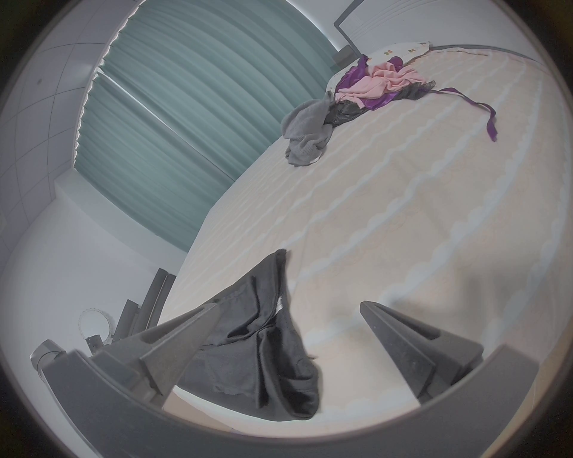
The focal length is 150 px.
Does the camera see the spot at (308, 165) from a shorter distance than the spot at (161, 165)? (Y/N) Y
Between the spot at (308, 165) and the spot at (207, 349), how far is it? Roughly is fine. A straight line from the spot at (207, 349) to the spot at (308, 165) would be 18 inches long.
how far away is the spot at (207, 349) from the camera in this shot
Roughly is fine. Looking through the camera, the spot at (207, 349) is about 8 inches away.
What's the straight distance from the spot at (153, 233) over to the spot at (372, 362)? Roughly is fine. Taking depth into account, the spot at (153, 233) and the spot at (372, 362) are 115 inches apart.
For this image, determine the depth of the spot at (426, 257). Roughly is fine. From the lens, the spot at (426, 257) is about 4 inches away.
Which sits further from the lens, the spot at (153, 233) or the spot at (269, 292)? Between the spot at (269, 292) and the spot at (153, 233), the one lying at greater depth is the spot at (153, 233).
